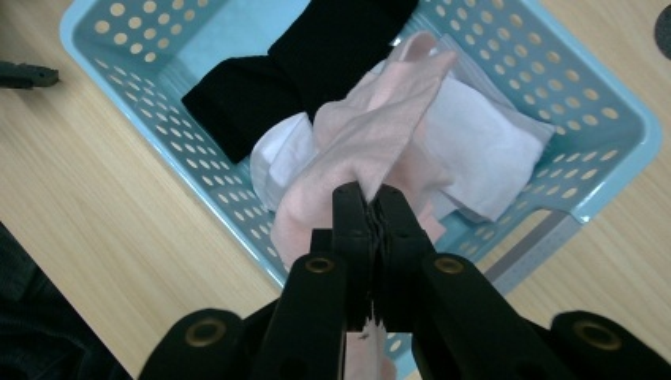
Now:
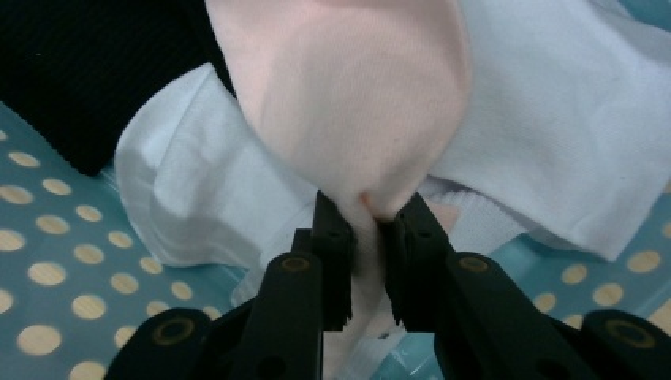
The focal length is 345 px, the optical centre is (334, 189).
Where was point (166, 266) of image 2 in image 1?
[269, 210]
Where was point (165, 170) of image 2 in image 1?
[277, 162]
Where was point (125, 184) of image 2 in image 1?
[253, 169]
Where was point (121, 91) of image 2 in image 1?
[258, 122]
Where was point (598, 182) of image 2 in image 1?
[490, 183]
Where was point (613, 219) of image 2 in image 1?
[497, 202]
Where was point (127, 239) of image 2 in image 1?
[250, 195]
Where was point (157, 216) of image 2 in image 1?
[269, 184]
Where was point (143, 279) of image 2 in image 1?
[262, 212]
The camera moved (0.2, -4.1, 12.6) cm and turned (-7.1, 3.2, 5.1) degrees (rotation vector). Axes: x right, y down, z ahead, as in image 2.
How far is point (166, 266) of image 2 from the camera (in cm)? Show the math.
Match in image 1: (269, 210)
Lens distortion: small
With the camera's turn undone = (269, 210) rotated by (7.1, -3.2, -5.1) degrees = (249, 174)
Disparity in y = 174 - 266 = -92 px
Pixels from centre = 174 - 189 = -15 px
Depth = (focal length × move down - pixels from centre × move ahead) / disparity = (345 × (-4.1) - (-15) × 12.6) / (-92) = (-1414.5 - (-189)) / (-92) = -1225.5 / (-92) = 13.3 cm
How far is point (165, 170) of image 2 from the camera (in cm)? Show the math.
Match in image 1: (277, 162)
Lens distortion: small
With the camera's turn undone = (277, 162) rotated by (7.1, -3.2, -5.1) degrees = (252, 124)
Disparity in x = 252 - 165 = 87 px
Pixels from centre = 252 - 334 = -82 px
Depth = (focal length × move right - pixels from centre × move ahead) / disparity = (345 × 0.2 - (-82) × 12.6) / 87 = (69 - (-1033.2)) / 87 = 1102.2 / 87 = 12.7 cm
